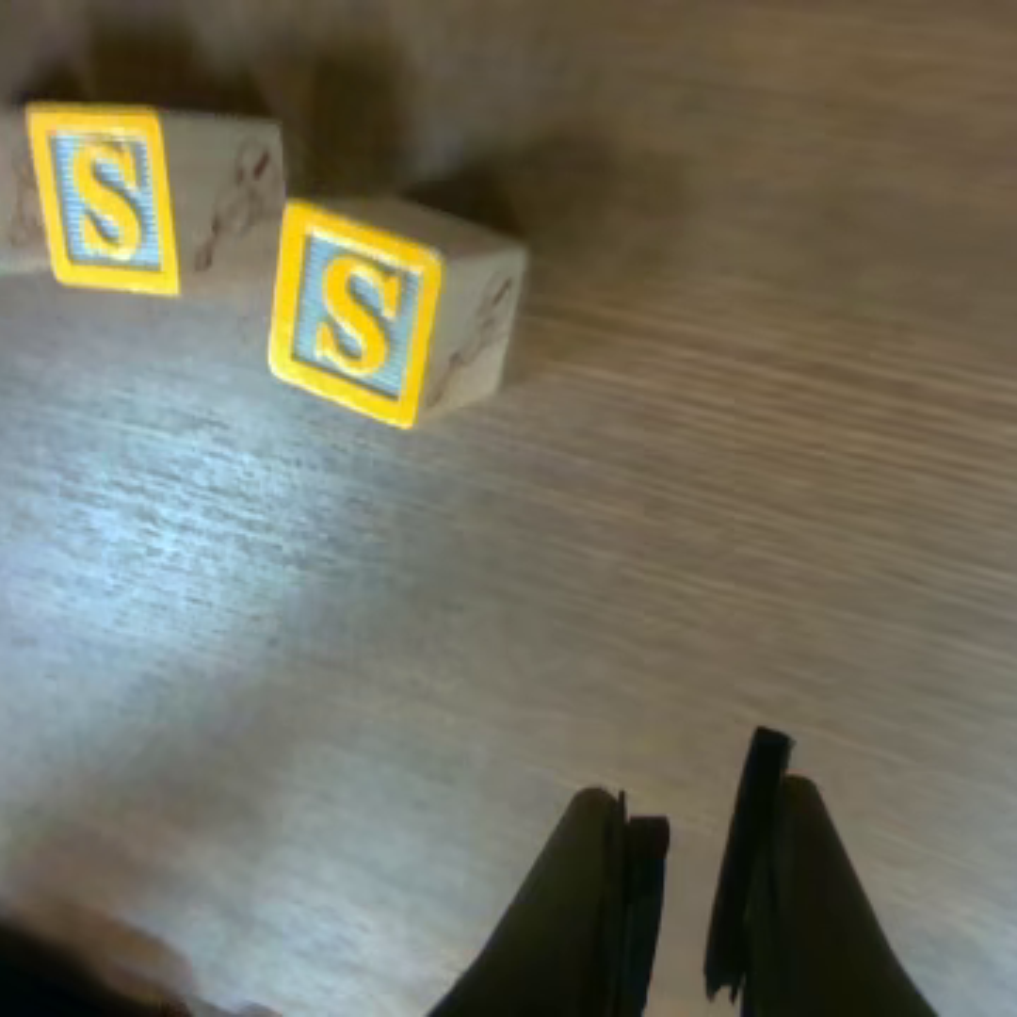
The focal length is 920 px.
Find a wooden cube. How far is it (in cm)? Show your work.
Position in the image: (396, 292)
Edges: (274, 287), (509, 338)
Apparent size = √((509 − 274)² + (338 − 287)²) = 240 px
Physical size ≈ 4.3 cm
Distance = focal length × physical size ÷ apparent size = 920 × 4.3 ÷ 240 = 16.5 cm
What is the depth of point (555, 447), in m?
0.187
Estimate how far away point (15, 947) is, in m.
0.316
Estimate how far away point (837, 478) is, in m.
0.170
